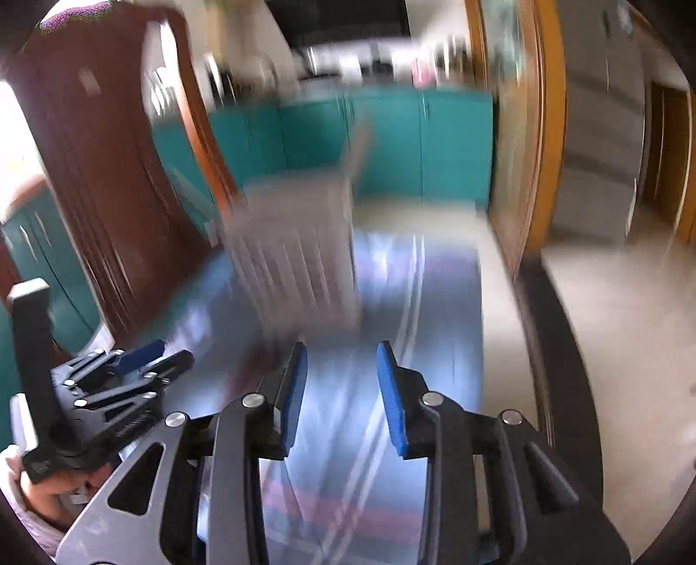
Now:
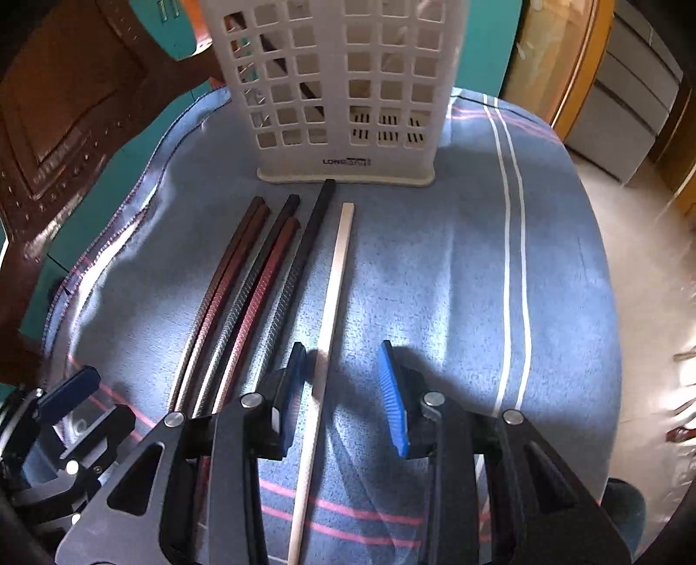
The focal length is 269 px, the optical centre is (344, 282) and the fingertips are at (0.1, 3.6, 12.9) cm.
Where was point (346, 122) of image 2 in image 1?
[297, 296]
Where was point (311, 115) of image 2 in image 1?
[279, 294]
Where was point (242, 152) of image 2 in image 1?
[250, 307]
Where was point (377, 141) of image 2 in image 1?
[315, 304]
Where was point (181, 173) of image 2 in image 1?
[215, 313]
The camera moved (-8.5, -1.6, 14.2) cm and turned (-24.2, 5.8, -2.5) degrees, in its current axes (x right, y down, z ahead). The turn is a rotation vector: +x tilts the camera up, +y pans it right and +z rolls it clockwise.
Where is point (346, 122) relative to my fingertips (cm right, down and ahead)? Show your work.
Same point in image 1: (297, 296)
Lens distortion: large, but it has little effect on this depth
Corrected for the turn = (297, 296) rotated by (24.2, -5.8, 2.5) degrees = (265, 173)
Disparity in x = 265 - 346 = -81 px
Pixels from centre = 265 - 344 = -79 px
Depth = (focal length * move right - pixels from centre * move ahead) / disparity = (269 * (-8.5) - (-79) * 14.2) / (-81) = (-2286.5 - (-1121.8)) / (-81) = -1164.7 / (-81) = 14.4 cm
Right of the camera ≈ 0.1 cm
Down from the camera ≈ -9.8 cm
From the fingertips = (right, down, depth) - fingertips = (0.1, -9.8, 14.4) - (0.1, 3.6, 12.9) = (0.0, -13.4, 1.5) cm
Is that point where the fingertips would close? no
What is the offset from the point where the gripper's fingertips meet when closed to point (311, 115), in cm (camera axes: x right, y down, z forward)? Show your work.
Same point in image 1: (279, 294)
Lens distortion: large, but it has little effect on this depth
Corrected for the turn = (279, 294) rotated by (24.2, -5.8, 2.5) degrees = (245, 170)
Disparity in x = 245 - 311 = -66 px
Pixels from centre = 245 - 344 = -99 px
Depth = (focal length * move right - pixels from centre * move ahead) / disparity = (269 * (-8.5) - (-99) * 14.2) / (-66) = (-2286.5 - (-1405.8)) / (-66) = -880.7 / (-66) = 13.3 cm
Right of the camera ≈ -1.9 cm
Down from the camera ≈ -9.7 cm
From the fingertips = (right, down, depth) - fingertips = (-1.9, -9.7, 13.3) - (0.1, 3.6, 12.9) = (-2.0, -13.3, 0.4) cm
Is that point where the fingertips would close? no
